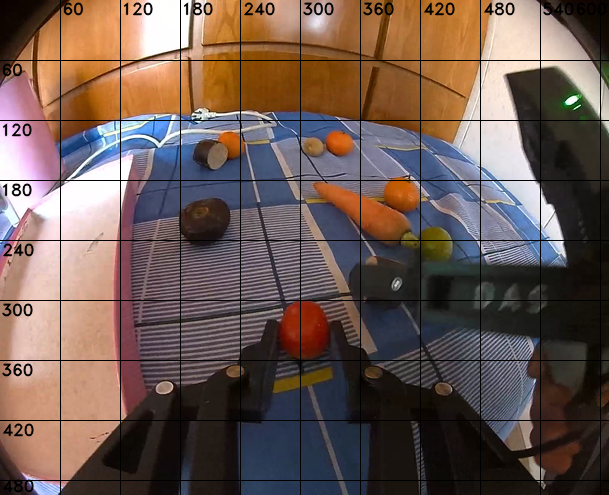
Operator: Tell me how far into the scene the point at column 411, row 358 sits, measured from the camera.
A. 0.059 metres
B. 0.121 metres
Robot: B
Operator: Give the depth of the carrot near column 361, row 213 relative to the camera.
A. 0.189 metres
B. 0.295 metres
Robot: A
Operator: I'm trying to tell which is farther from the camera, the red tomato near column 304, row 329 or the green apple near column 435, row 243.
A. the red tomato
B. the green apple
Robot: B
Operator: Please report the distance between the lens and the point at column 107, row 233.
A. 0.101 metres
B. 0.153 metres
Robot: B
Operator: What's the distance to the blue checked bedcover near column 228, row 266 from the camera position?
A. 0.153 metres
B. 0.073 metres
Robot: A
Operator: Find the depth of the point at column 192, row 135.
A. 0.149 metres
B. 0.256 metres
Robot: B
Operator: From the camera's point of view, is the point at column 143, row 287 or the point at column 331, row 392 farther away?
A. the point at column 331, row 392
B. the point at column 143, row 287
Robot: B
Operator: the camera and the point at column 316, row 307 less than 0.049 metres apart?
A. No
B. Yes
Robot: A
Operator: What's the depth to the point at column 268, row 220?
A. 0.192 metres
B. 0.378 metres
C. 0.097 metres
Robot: A
